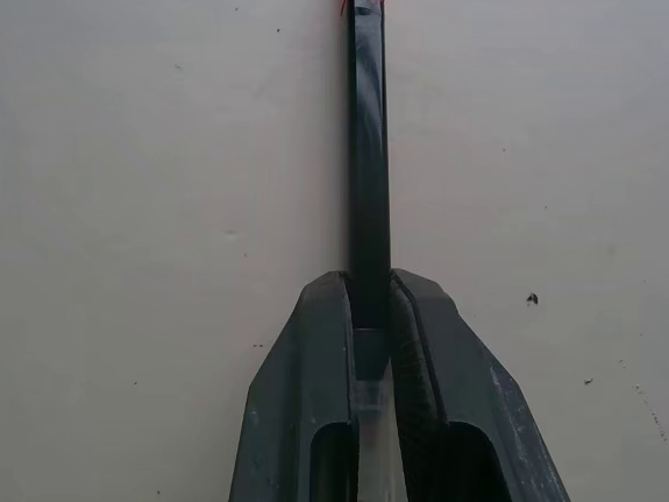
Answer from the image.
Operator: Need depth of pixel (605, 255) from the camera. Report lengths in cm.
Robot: About 11.6 centimetres
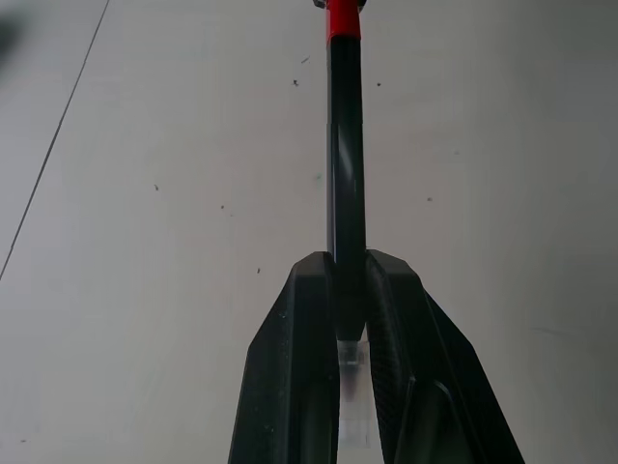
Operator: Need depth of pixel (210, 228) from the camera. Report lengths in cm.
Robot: About 17.7 centimetres
